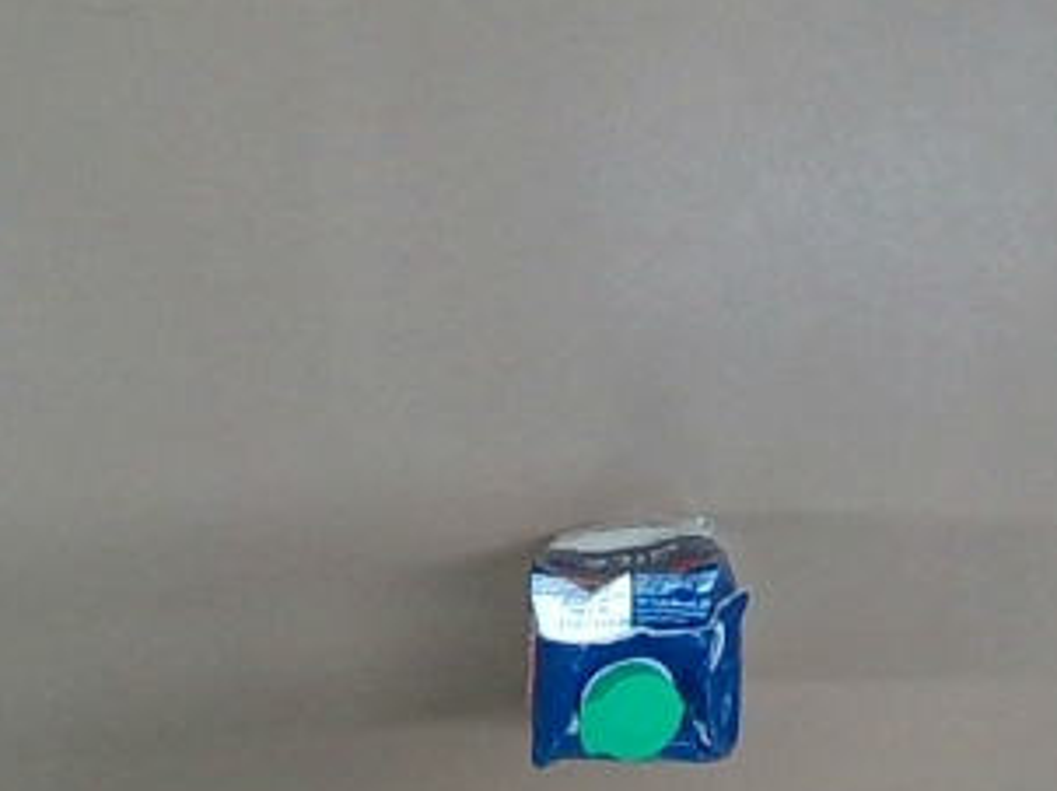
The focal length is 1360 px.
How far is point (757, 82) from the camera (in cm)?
61.7
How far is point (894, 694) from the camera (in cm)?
64.8
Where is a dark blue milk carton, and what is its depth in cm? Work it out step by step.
Pixel: (638, 600)
Edge pixels: (532, 644), (739, 639)
Size in the image = √((739 - 532)² + (644 - 639)²) = 207 px
True size ≈ 7.0 cm
Depth = focal length · true size / size in the image = 1360 · 7.0 / 207 = 46.0 cm
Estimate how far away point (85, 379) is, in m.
0.627
